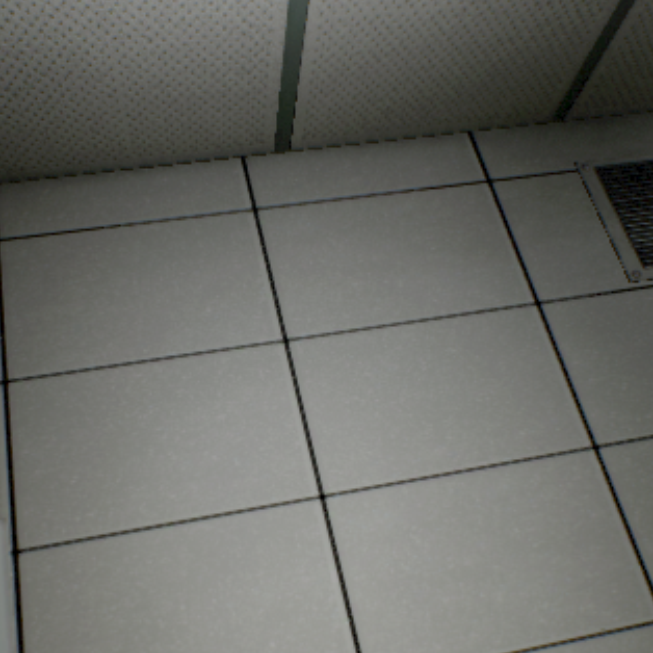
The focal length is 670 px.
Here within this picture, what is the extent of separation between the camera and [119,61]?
187 centimetres

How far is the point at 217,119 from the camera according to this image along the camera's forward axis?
7.02 ft

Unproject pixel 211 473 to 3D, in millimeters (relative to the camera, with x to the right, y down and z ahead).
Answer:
(-319, 406, 1761)

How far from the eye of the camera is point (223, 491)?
174 cm

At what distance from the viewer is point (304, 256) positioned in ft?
7.08

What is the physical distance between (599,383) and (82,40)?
175cm

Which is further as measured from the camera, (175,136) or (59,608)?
(175,136)

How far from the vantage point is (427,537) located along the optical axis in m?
1.76

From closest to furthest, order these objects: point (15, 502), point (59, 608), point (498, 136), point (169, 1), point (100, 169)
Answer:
point (59, 608), point (15, 502), point (169, 1), point (100, 169), point (498, 136)

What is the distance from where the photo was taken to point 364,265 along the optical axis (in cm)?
218

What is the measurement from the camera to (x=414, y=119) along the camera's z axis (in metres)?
2.37

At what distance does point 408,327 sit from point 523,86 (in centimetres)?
92

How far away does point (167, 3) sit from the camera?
1.78 meters

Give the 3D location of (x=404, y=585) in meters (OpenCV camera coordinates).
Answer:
(0.20, 0.68, 1.69)

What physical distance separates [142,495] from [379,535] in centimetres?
65

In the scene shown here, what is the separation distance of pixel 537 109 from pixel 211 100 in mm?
1148

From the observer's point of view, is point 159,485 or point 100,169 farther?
point 100,169

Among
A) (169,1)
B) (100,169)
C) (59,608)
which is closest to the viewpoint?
(59,608)

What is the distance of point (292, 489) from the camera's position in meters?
1.77

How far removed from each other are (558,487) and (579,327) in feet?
1.77

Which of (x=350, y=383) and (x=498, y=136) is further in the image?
(x=498, y=136)

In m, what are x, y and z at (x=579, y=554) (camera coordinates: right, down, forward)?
(0.68, 0.63, 1.80)

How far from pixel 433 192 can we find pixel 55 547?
1.64 m
